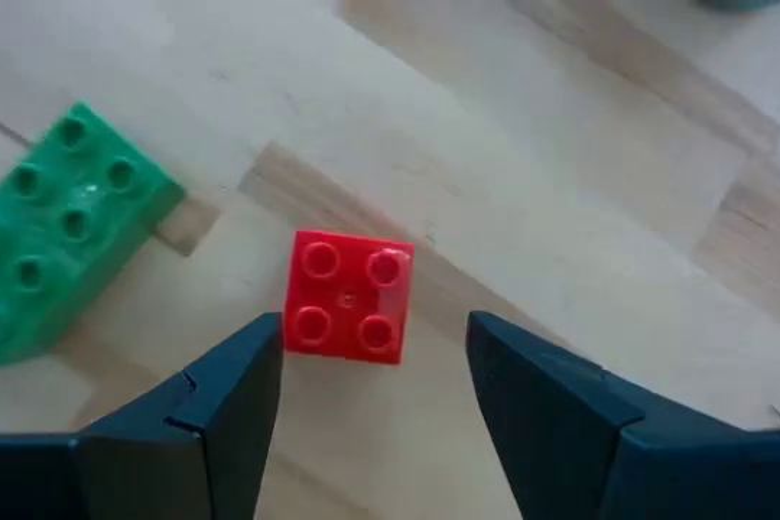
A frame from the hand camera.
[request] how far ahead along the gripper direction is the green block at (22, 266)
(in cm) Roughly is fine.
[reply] 1 centimetre along the approach axis.
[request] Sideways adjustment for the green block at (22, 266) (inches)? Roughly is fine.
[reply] Roughly 3 inches to the left.
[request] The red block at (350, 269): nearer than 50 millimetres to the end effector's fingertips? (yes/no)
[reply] Yes.
